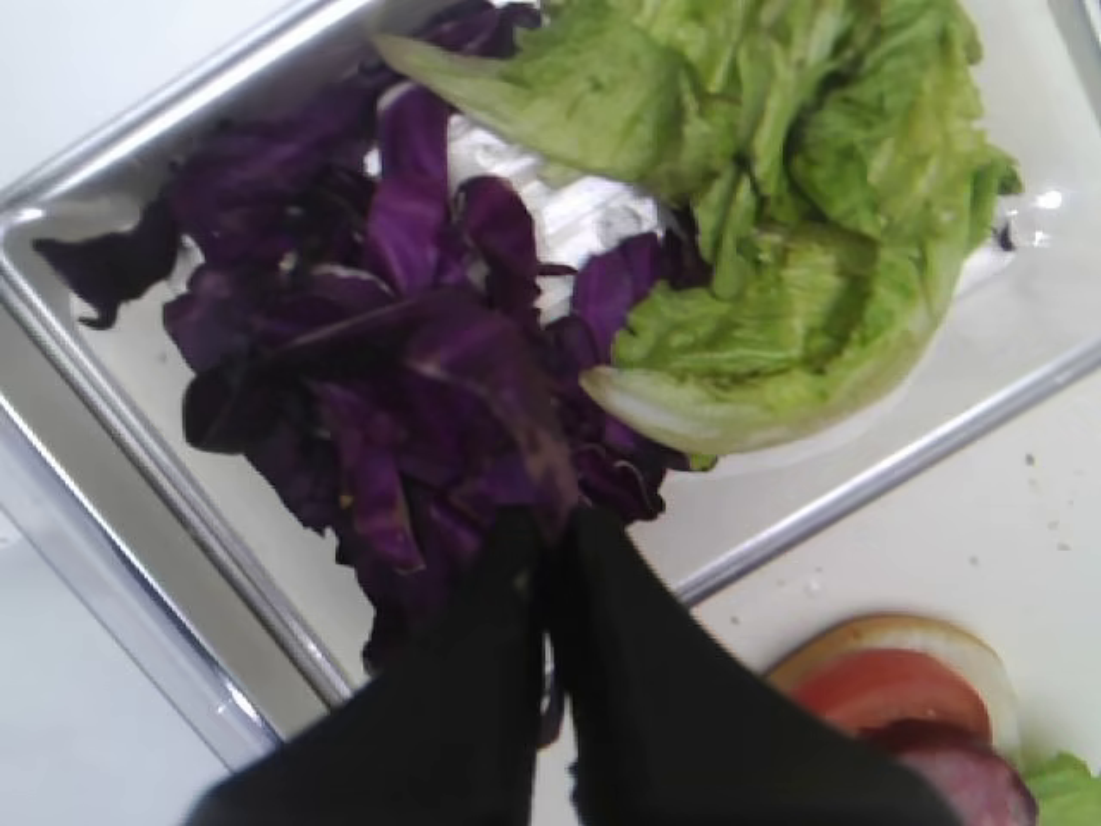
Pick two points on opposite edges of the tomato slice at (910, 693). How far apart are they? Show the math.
Real size ≈ 4.4 cm
Edges: (796, 686), (979, 698)
Apparent size = sqrt((979 - 796)^2 + (698 - 686)^2) = 183 px
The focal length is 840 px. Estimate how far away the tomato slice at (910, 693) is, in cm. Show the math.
Depth = focal length * real size / apparent size = 840 * 4.4 / 183 = 20.2 cm
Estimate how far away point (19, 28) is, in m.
0.178
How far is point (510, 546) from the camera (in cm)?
10.3
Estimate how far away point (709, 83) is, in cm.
17.1
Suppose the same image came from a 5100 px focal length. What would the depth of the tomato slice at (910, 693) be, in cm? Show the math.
Depth = focal length * real size / apparent size = 5100 * 4.4 / 183 = 122.6 cm
